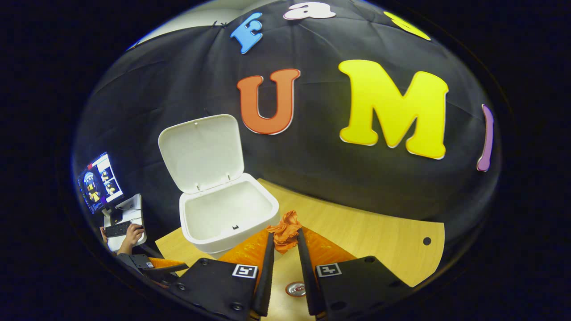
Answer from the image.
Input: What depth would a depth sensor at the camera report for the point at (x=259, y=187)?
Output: Relative to the camera, the point at (x=259, y=187) sits at a depth of 327 mm.
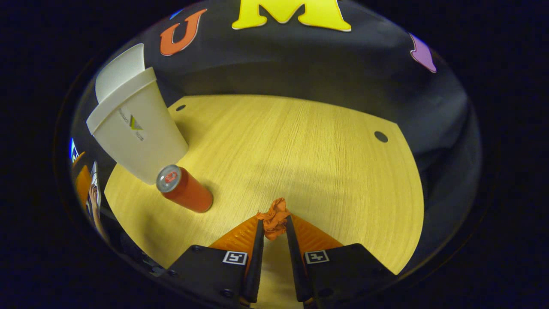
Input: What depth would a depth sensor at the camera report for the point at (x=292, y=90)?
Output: Relative to the camera, the point at (x=292, y=90) sits at a depth of 417 mm.
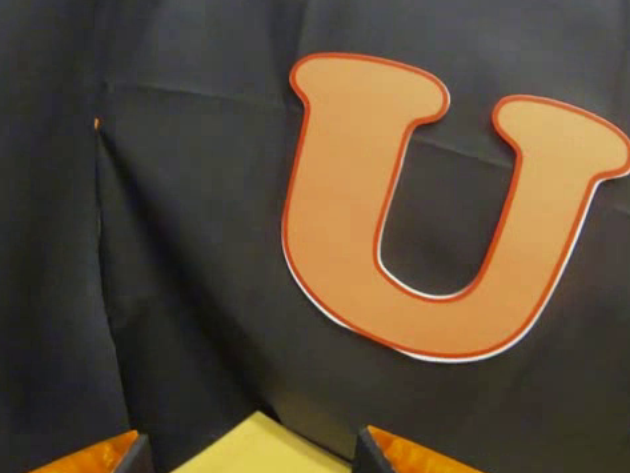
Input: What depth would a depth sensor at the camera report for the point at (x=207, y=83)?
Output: Relative to the camera, the point at (x=207, y=83) sits at a depth of 454 mm.
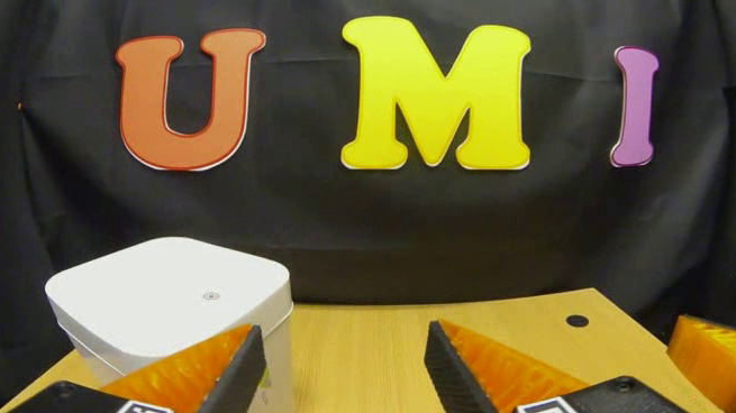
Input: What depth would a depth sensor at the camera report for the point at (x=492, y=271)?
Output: Relative to the camera, the point at (x=492, y=271) sits at a depth of 695 mm.
